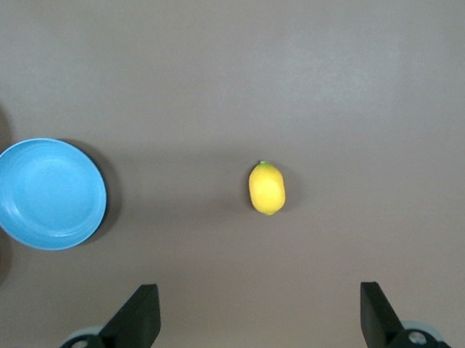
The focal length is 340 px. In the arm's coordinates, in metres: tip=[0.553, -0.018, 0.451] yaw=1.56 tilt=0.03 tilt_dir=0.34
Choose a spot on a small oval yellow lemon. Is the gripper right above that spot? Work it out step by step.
Small oval yellow lemon: pixel (266, 178)
Spot straight below the gripper: (271, 159)
Offset right in the image ≈ -0.009 m
Offset up in the image ≈ -0.023 m
Image right, in the arm's axes = (cos(yaw), sin(yaw)) = (cos(1.56), sin(1.56)) = (0.011, 1.000)
Image up, in the arm's axes = (-sin(yaw), cos(yaw)) = (-1.000, 0.011)
Move = offset right * image right + offset up * image up = -0.009 * (0.011, 1.000) + (-0.023) * (-1.000, 0.011) = (0.023, -0.009) m
Goal = tip + move = (0.553, -0.018) + (0.023, -0.009) = (0.576, -0.027) m
Length of the move = sqrt(0.023^2 + (-0.009)^2) = 0.025 m
Lined up (within 0.02 m)? 0.025 >= 0.02, so no
